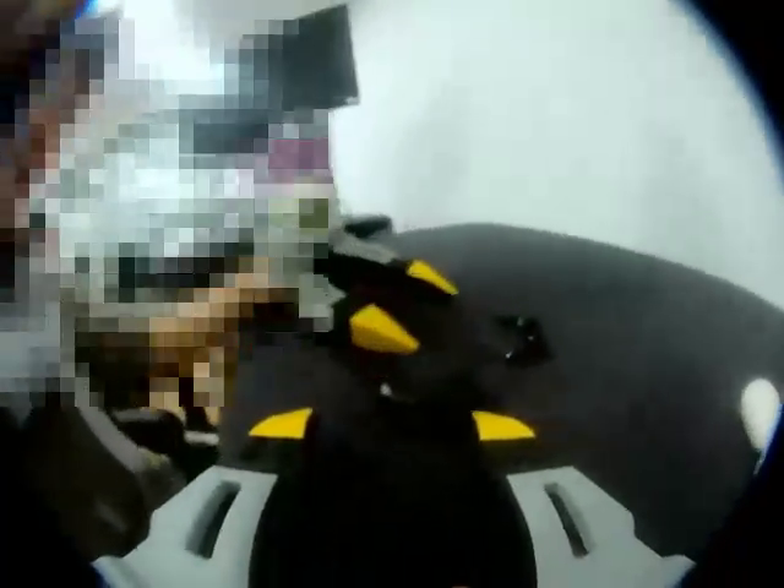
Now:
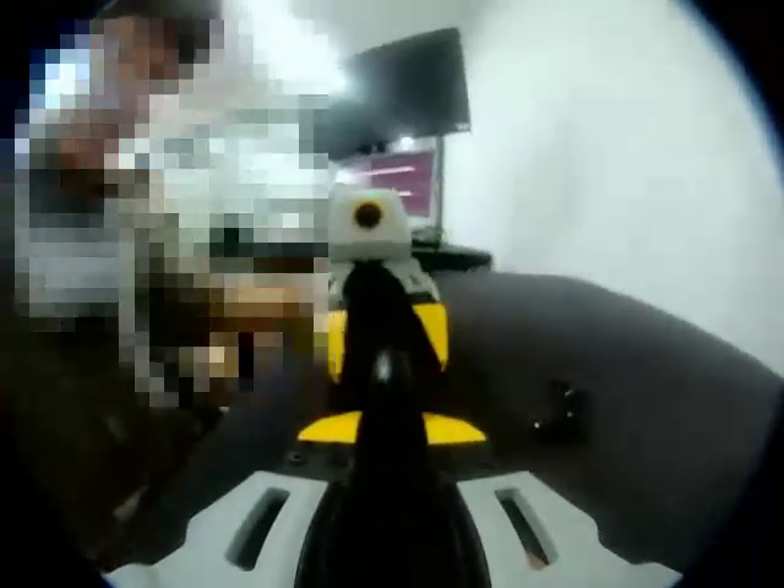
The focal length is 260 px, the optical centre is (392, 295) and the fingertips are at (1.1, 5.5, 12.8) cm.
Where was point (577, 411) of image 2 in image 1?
[536, 334]
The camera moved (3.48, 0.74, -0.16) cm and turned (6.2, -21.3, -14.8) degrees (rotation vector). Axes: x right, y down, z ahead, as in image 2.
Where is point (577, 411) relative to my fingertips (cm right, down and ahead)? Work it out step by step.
Match in image 1: (536, 334)
Lens distortion: too large to triangulate
Estimated depth ≈ 12.9 cm
Right of the camera ≈ 12.4 cm
Down from the camera ≈ 7.8 cm
Offset = (right, down, depth) - fingertips = (12.4, 7.8, 12.9) - (1.1, 5.5, 12.8) = (11.3, 2.3, 0.1) cm
Between the fingers? no
